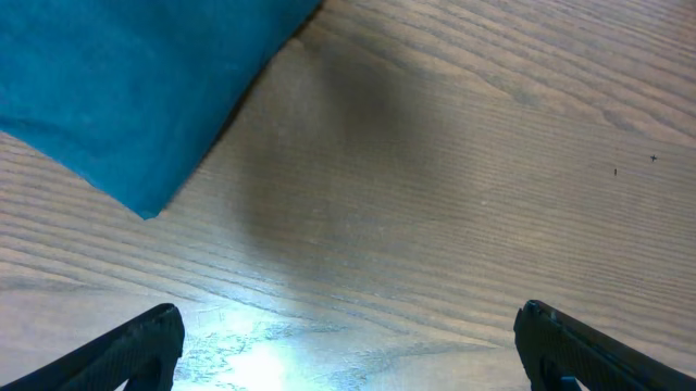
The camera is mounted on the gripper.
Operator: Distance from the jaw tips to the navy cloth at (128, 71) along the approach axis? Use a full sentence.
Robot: Moving straight along its axis, the tool tip reaches the level of the navy cloth at (128, 71) after 4.1 inches.
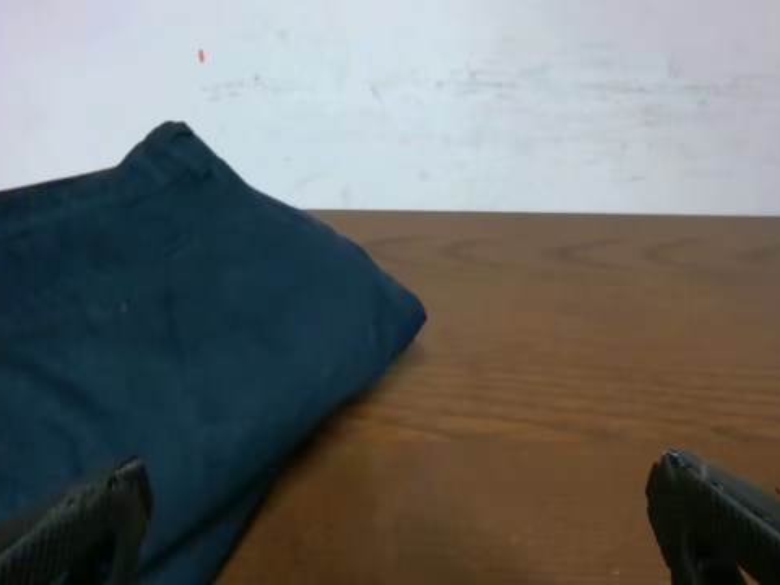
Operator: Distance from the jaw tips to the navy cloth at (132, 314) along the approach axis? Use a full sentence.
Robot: Moving straight along its axis, the tool tip reaches the level of the navy cloth at (132, 314) after 6.5 inches.
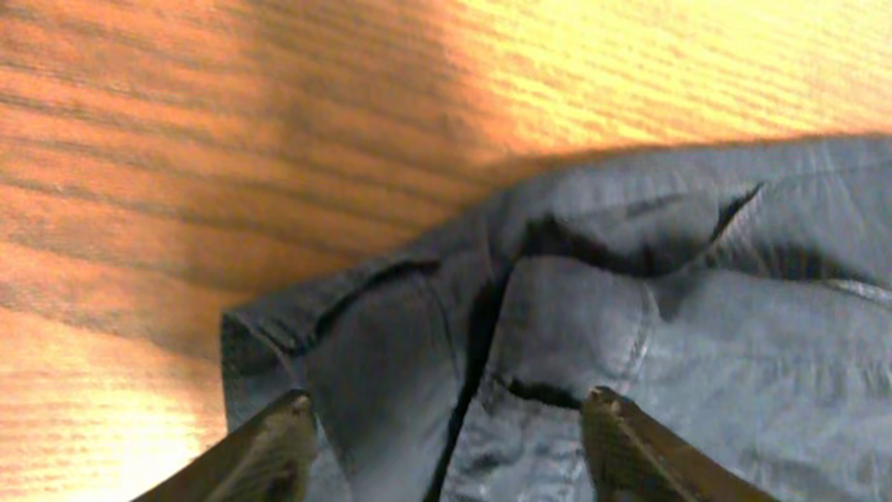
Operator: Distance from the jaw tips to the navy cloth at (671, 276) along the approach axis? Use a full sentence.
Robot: Moving straight along its axis, the tool tip reaches the level of the navy cloth at (671, 276) after 3.3 inches.
